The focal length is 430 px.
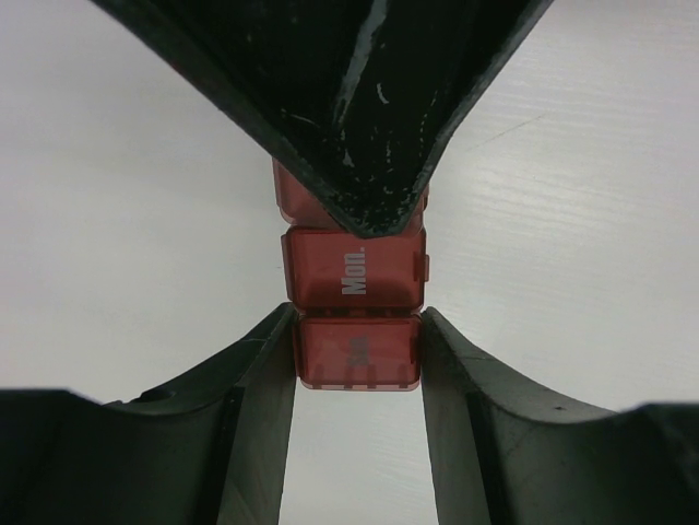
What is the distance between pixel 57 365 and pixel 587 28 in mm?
417

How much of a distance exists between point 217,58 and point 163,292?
272 mm

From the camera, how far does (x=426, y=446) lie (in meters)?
0.299

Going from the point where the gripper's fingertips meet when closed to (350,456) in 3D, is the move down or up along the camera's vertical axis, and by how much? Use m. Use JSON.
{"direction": "down", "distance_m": 0.123}

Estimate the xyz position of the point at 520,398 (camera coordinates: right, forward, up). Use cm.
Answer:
(2.8, 7.3, -2.3)

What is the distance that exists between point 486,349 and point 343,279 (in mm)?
179

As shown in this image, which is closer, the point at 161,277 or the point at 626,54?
the point at 626,54

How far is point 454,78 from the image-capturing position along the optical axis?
0.230 ft

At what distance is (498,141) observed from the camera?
9.03 inches

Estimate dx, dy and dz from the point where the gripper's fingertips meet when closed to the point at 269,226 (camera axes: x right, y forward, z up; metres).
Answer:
(-0.054, 0.117, 0.042)

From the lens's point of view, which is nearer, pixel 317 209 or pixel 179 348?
pixel 317 209

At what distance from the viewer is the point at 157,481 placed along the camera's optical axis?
0.178 ft

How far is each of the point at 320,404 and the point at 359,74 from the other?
0.895 feet

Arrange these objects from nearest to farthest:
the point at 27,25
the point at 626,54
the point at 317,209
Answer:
the point at 317,209, the point at 626,54, the point at 27,25

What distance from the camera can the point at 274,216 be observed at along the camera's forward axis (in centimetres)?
26.3

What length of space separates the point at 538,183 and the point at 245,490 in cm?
21.3

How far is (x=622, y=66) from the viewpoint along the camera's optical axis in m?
0.209

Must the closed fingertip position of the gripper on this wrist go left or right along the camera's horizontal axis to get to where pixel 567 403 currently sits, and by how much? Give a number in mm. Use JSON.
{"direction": "right", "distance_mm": 35}

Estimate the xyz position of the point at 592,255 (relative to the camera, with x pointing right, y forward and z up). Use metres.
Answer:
(0.134, 0.240, 0.004)

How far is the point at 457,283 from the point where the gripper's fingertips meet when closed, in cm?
12.5

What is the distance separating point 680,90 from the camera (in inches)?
8.20

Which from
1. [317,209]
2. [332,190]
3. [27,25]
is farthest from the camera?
[27,25]

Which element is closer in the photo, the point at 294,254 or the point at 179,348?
the point at 294,254

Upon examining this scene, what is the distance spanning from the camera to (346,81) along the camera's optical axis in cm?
6.3

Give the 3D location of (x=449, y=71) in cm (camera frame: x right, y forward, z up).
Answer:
(1.5, 6.9, 3.1)

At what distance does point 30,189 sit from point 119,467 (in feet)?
1.035

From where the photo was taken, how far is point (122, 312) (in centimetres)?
30.5
